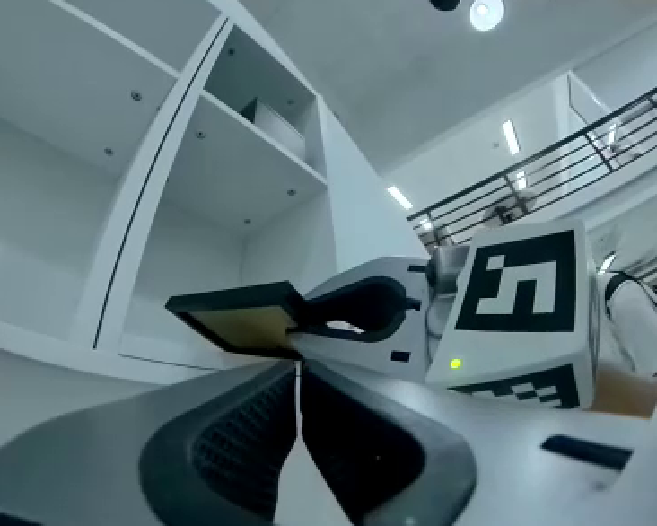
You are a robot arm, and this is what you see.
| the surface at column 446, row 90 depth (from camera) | 4.000 m |
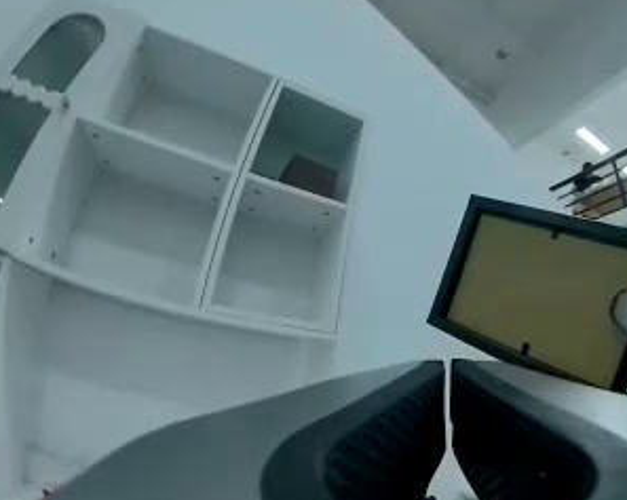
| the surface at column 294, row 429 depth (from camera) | 0.076 m |
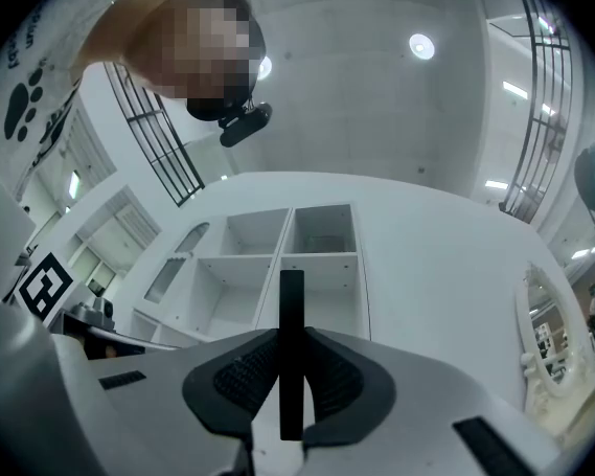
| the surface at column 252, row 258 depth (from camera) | 0.583 m |
